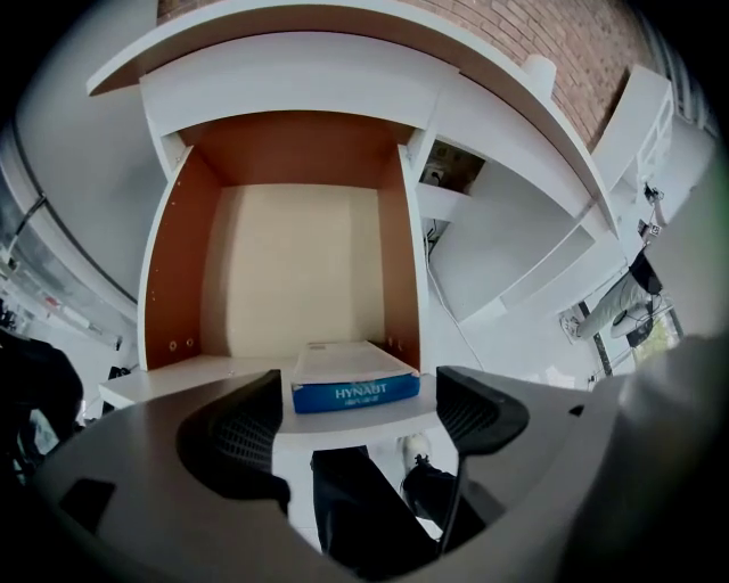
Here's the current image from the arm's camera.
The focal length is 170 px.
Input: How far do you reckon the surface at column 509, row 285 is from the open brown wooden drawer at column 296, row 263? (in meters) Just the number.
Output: 0.657
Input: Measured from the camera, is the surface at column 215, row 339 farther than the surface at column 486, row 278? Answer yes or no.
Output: no
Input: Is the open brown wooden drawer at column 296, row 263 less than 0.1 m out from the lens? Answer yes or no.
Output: no
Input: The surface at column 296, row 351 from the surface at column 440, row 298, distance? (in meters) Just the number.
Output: 0.784
